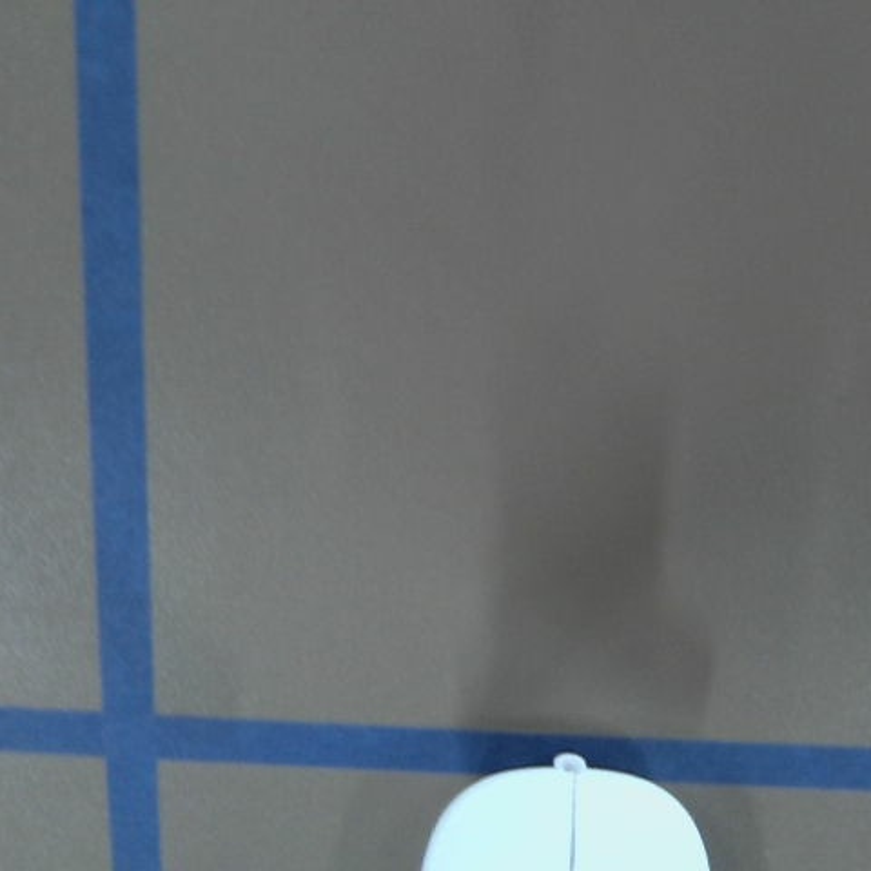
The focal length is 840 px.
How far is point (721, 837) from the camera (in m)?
0.176
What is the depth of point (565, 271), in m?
0.152
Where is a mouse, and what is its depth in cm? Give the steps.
Position in the image: (567, 815)
Edge pixels: (443, 812), (686, 812)
Apparent size = 686 - 443 = 243 px
True size ~ 4.6 cm
Depth = focal length * true size / apparent size = 840 * 4.6 / 243 = 15.9 cm
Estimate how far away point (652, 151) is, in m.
0.148
